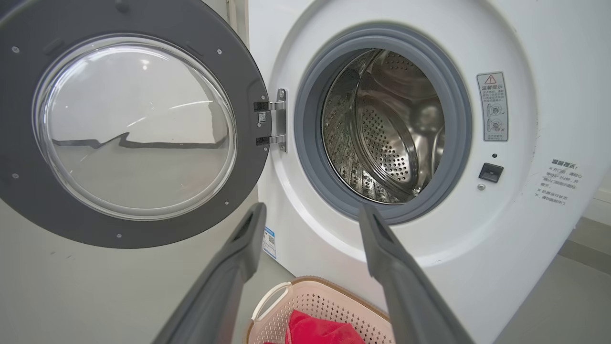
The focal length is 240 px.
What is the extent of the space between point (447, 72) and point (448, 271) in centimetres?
28.5

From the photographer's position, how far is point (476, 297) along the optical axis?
0.34m

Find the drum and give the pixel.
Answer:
[387,134]

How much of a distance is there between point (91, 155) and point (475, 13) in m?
0.55

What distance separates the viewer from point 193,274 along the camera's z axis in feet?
2.35

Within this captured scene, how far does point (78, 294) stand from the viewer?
628 millimetres

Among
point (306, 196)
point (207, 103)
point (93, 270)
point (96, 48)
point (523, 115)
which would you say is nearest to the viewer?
point (523, 115)

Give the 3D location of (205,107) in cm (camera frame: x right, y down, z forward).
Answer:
(-17.7, -15.2, 42.0)

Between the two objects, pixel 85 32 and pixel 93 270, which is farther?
pixel 93 270

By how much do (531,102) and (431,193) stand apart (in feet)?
0.52

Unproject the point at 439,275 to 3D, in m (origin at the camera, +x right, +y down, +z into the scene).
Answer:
(0.215, 0.133, 0.368)

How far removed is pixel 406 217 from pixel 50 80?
1.846ft

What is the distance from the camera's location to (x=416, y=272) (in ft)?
0.23

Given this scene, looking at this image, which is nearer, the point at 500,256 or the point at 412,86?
the point at 500,256

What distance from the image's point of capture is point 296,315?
0.53 metres

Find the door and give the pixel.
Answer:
(19, 143)

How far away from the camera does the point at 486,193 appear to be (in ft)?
1.00

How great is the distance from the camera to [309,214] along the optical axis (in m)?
0.57

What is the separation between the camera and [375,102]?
2.416 ft
